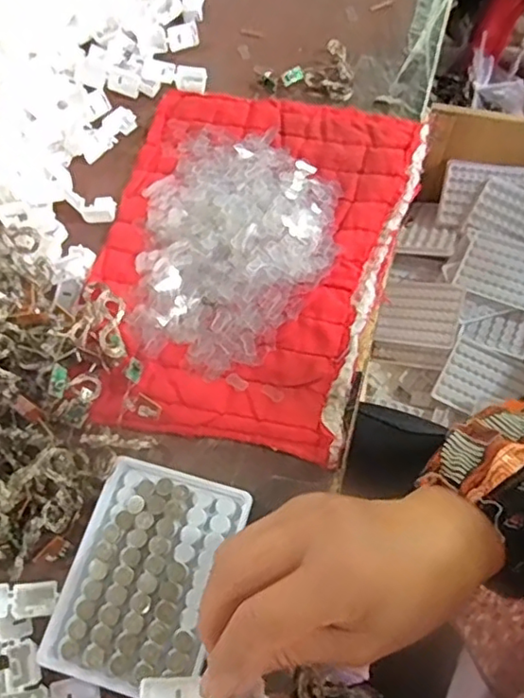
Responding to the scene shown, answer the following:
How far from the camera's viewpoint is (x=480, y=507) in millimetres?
285

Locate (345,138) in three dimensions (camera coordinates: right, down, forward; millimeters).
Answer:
(71, -175, 512)

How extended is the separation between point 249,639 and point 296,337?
0.805 ft

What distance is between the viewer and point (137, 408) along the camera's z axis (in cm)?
41.5

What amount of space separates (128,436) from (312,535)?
0.687 feet

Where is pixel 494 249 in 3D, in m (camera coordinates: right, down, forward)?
(0.328, -0.139, 0.853)

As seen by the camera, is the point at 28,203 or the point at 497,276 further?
the point at 497,276

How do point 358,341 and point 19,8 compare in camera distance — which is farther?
point 19,8

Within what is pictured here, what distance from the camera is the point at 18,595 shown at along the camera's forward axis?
367mm

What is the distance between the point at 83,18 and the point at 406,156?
0.32 metres

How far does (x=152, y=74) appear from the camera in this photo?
54.8 cm

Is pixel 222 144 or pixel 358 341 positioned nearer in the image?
pixel 358 341

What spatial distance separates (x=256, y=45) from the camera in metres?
0.57

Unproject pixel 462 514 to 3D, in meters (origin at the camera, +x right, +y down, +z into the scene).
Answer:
(0.095, 0.079, 0.282)

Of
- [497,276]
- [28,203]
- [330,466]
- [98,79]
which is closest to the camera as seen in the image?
[330,466]

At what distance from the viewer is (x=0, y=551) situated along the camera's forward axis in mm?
380

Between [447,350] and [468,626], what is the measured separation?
0.46 meters

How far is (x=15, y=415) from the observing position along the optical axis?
1.328 feet

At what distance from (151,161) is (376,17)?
26.3cm

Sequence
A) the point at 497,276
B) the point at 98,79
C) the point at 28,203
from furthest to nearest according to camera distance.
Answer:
the point at 497,276
the point at 98,79
the point at 28,203

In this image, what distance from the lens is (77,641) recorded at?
34.9 cm

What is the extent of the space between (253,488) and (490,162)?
66.7 centimetres

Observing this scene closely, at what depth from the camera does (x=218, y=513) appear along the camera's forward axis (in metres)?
0.38
